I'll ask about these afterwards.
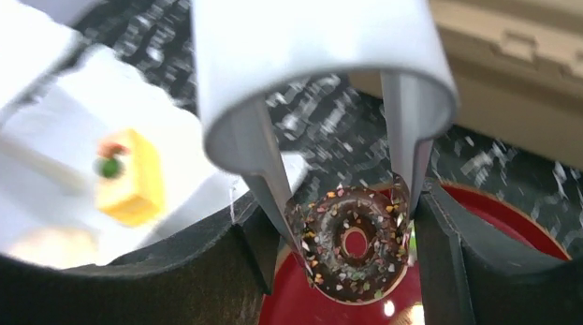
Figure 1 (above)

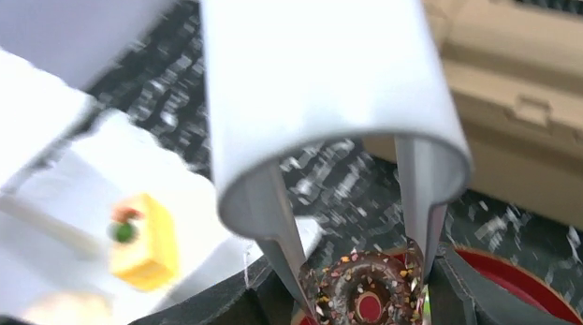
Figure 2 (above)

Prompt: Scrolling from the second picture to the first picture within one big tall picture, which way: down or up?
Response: down

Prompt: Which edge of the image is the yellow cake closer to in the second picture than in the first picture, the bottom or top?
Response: bottom

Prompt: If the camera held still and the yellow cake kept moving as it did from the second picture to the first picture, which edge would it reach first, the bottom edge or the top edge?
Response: the top edge

